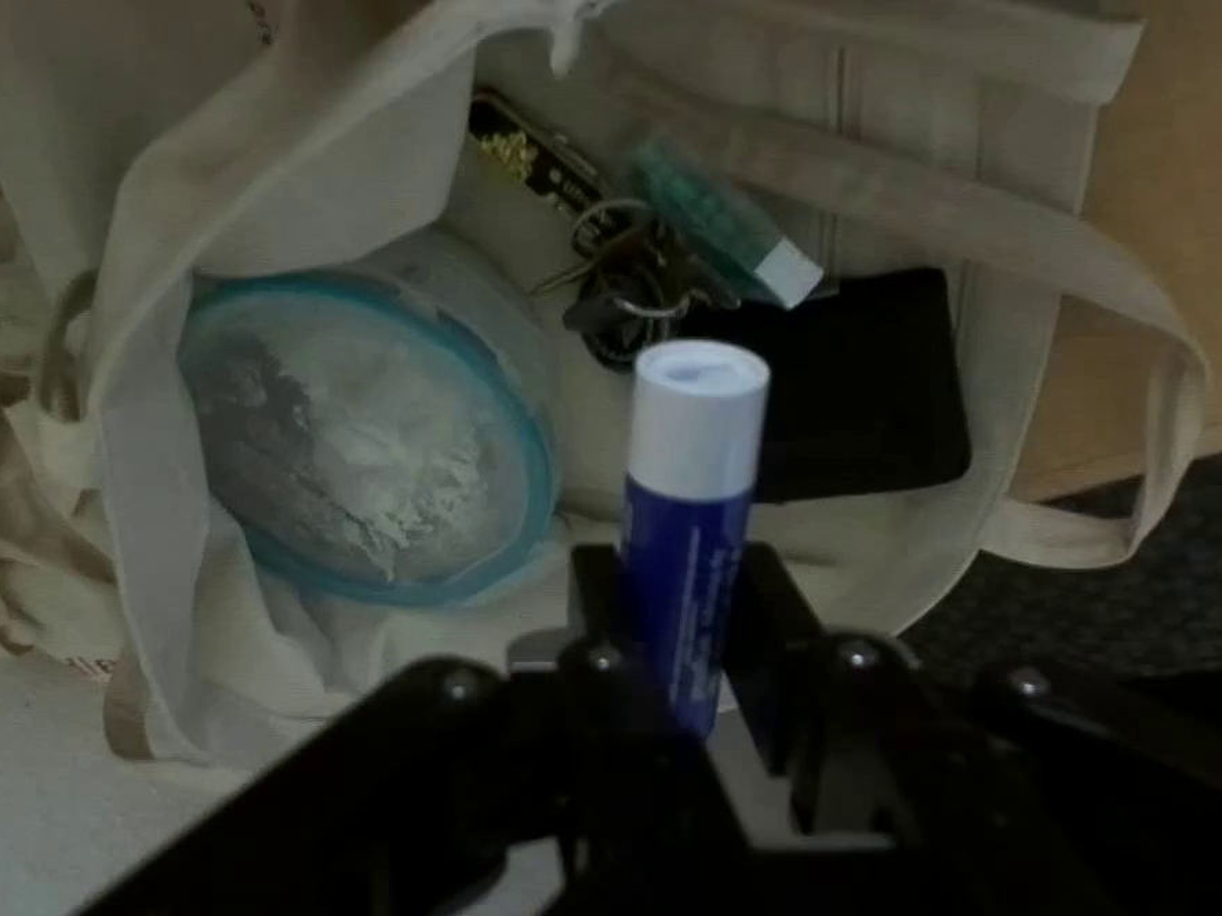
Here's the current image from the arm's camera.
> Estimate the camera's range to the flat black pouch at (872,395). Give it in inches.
14.4 inches
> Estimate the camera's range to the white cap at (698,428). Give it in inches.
5.4 inches
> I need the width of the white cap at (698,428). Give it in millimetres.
18 millimetres
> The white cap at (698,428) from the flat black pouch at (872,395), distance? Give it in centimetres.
25.5 centimetres
